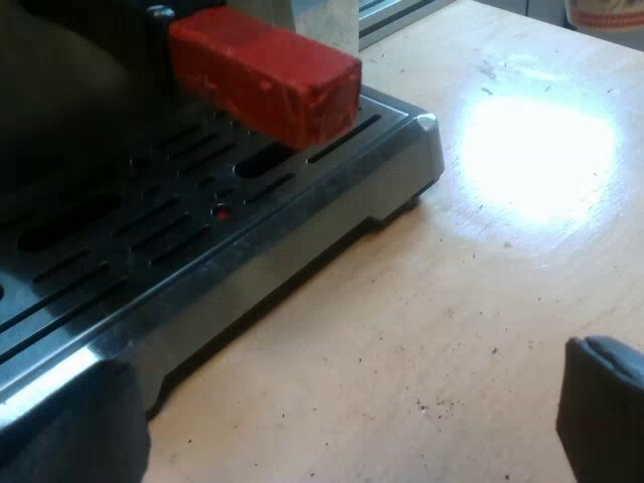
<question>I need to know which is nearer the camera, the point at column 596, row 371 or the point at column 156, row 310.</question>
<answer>point at column 596, row 371</answer>
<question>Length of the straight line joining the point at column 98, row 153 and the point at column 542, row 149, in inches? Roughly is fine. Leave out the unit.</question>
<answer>12</answer>
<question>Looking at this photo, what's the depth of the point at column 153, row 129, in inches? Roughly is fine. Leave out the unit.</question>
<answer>15</answer>
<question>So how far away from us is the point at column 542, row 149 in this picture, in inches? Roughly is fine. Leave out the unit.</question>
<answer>17</answer>
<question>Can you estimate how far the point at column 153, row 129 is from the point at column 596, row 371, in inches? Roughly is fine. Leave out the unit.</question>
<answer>13</answer>
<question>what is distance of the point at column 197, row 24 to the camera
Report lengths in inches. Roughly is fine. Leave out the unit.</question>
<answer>6</answer>
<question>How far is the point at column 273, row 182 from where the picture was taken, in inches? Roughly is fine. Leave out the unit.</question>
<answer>13</answer>
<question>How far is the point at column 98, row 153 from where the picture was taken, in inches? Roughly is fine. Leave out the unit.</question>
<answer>14</answer>
